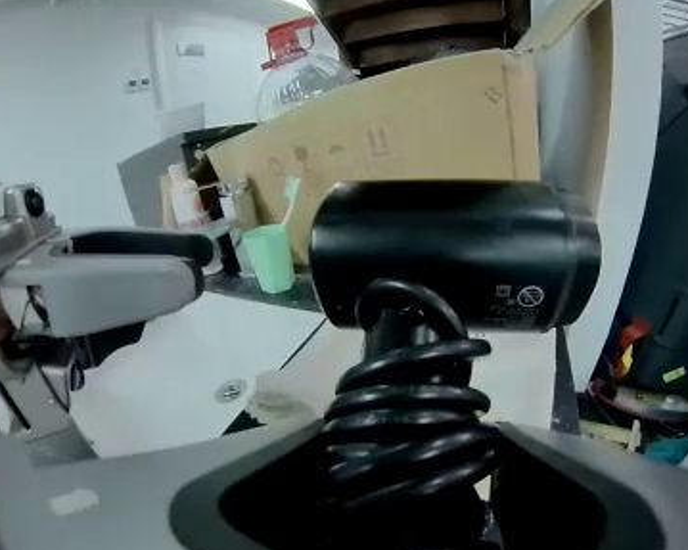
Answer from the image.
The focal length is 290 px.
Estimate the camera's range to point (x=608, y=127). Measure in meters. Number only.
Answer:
0.326
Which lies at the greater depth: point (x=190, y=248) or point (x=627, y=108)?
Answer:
point (x=627, y=108)
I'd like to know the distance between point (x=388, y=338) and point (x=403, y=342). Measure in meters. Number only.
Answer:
0.006
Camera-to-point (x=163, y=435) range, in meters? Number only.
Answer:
0.270
